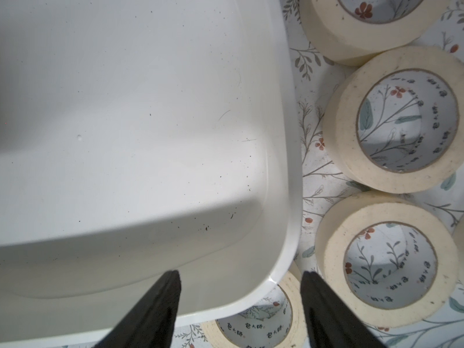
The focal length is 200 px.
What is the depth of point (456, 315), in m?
0.216
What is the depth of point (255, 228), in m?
0.203
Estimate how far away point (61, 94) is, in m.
0.229
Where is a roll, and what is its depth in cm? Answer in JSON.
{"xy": [402, 121], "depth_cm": 20.0}
